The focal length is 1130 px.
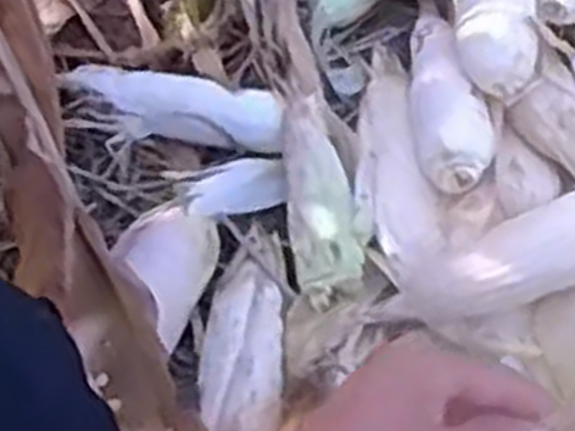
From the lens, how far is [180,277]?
859 millimetres

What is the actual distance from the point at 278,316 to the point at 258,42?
259 mm

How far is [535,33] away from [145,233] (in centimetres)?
33.6

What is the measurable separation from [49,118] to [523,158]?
1.365ft

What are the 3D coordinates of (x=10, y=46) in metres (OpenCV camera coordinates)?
(-0.142, -0.087, 0.574)

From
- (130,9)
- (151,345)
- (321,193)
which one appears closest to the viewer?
(151,345)

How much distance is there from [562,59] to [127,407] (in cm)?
44.3

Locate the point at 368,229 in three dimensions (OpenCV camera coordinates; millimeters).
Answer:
(62, 10, 873)

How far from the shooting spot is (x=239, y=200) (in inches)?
35.20

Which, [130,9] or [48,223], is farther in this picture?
[130,9]

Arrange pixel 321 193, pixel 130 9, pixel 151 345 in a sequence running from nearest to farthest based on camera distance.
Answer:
pixel 151 345 < pixel 321 193 < pixel 130 9

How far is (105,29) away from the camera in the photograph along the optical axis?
1.028 metres

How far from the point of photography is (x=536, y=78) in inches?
34.50

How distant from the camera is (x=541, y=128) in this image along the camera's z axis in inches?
34.26

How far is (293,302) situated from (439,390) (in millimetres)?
407

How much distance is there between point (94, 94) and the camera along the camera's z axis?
953mm

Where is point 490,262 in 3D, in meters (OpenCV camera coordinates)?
(0.140, 0.032, 0.789)

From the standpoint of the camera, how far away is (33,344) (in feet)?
1.555

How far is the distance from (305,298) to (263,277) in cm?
3.6

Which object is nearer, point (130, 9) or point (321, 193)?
point (321, 193)

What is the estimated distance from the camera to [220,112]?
0.920m

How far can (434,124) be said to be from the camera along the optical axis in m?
0.869
